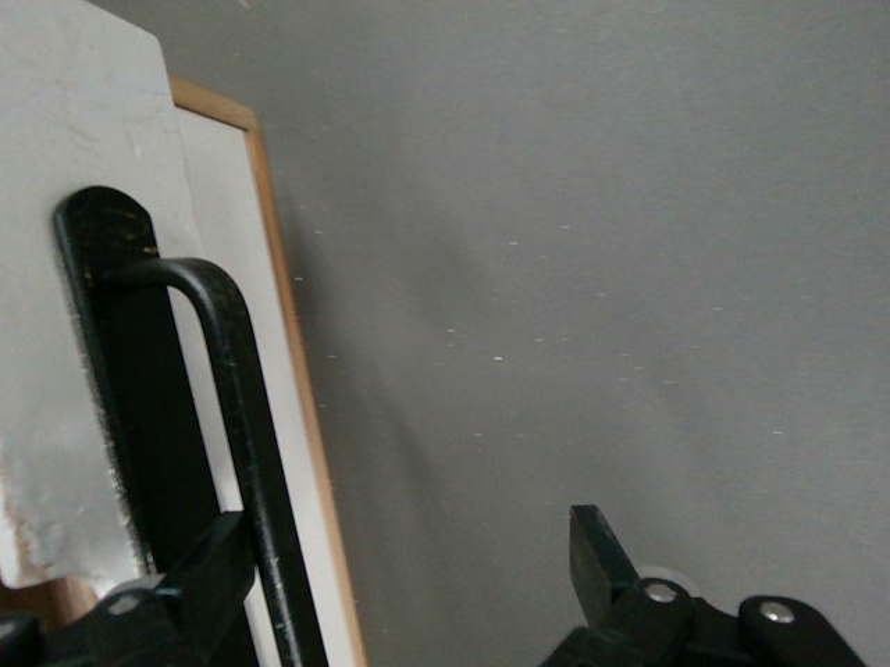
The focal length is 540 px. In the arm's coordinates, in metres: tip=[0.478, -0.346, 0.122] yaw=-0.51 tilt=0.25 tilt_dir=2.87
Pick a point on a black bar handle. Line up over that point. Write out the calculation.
Black bar handle: pixel (237, 416)
Spot straight below the gripper: (488, 419)
Offset right in the picture: about -0.031 m
Offset up in the picture: about 0.049 m
Picture right, in the arm's axes = (cos(yaw), sin(yaw)) = (cos(-0.51), sin(-0.51)) = (0.873, -0.488)
Picture up, in the arm's axes = (-sin(yaw), cos(yaw)) = (0.488, 0.873)
Move = offset right * picture right + offset up * picture up = -0.031 * (0.873, -0.488) + 0.049 * (0.488, 0.873) = (-0.003, 0.058) m
Target = tip + move = (0.478, -0.346) + (-0.003, 0.058) = (0.475, -0.288) m
Distance to move = sqrt((-0.003)^2 + 0.058^2) = 0.058 m
Lined up already (within 0.02 m)? 0.058 >= 0.02, so no
